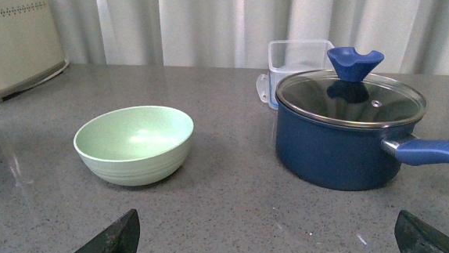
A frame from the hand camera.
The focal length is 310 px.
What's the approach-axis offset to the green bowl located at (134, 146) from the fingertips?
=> ~28.7 cm
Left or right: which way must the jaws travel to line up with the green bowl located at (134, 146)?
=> left
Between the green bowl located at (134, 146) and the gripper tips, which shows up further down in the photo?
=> the gripper tips
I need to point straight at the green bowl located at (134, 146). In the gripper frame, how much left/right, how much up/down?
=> left by 14.6 cm, down by 13.8 cm
